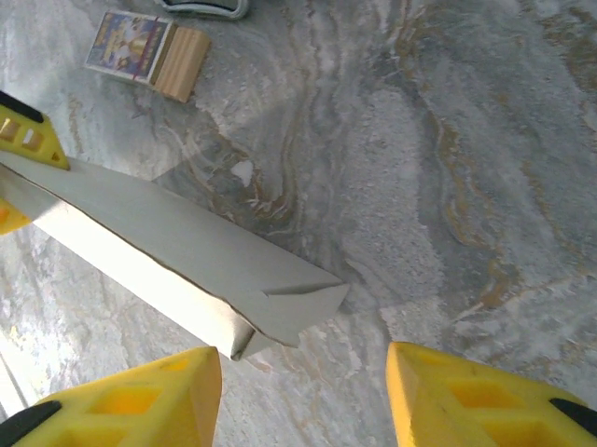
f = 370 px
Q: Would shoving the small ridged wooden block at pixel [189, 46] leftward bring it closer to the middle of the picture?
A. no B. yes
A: A. no
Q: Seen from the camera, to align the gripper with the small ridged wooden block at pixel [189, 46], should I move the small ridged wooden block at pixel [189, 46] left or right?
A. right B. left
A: A. right
